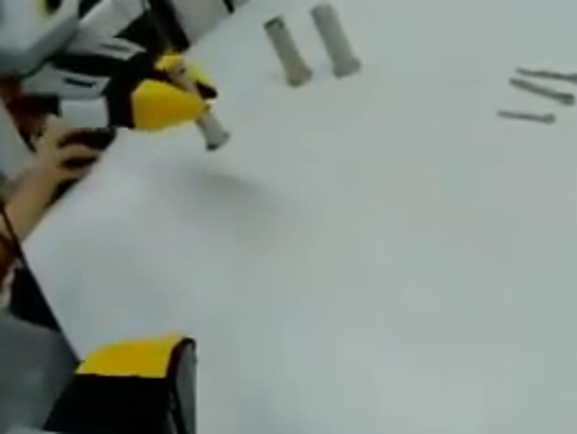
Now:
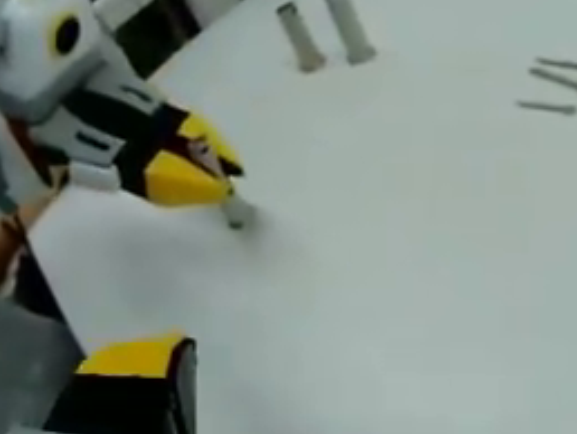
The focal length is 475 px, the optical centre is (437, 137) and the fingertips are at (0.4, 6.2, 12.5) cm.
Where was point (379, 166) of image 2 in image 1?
[365, 175]
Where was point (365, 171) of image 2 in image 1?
[352, 180]
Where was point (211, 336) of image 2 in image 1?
[209, 336]
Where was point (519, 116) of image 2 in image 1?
[501, 126]
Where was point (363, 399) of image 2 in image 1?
[355, 398]
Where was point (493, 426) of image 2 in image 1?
[481, 425]
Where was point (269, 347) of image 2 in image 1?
[264, 348]
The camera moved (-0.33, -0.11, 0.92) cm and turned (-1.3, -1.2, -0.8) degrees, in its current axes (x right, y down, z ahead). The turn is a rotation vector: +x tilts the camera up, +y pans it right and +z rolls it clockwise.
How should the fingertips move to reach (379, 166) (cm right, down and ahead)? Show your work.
In image 1: (365, 175)
Lens distortion: small
Without the rotation = (365, 175) rotated by (1.3, 1.2, 0.8) degrees = (375, 163)
Shift in x = 375 - 379 = -4 px, too small to triangulate
Estimated depth ~ 29.5 cm
Right of the camera = (x - centre x) * depth / focal length = (379 - 437) * 29.5 / 475 = -3.6 cm
Down from the camera = (y - centre y) * depth / focal length = (166 - 137) * 29.5 / 475 = 1.8 cm
From the fingertips = (right, down, depth) - fingertips = (-3.6, 1.8, 29.5) - (0.4, 6.2, 12.5) = (-4.0, -4.4, 17.0) cm
Would closing now pinch that exact spot? no
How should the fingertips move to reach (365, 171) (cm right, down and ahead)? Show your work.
In image 1: (352, 180)
Lens distortion: small
Without the rotation = (352, 180) rotated by (1.3, 1.2, 0.8) degrees = (362, 168)
Shift in x = 362 - 365 = -3 px, too small to triangulate
Estimated depth ~ 29.6 cm
Right of the camera = (x - centre x) * depth / focal length = (365 - 437) * 29.6 / 475 = -4.5 cm
Down from the camera = (y - centre y) * depth / focal length = (171 - 137) * 29.6 / 475 = 2.1 cm
From the fingertips = (right, down, depth) - fingertips = (-4.5, 2.1, 29.6) - (0.4, 6.2, 12.5) = (-4.9, -4.1, 17.1) cm
Would closing now pinch that exact spot? no
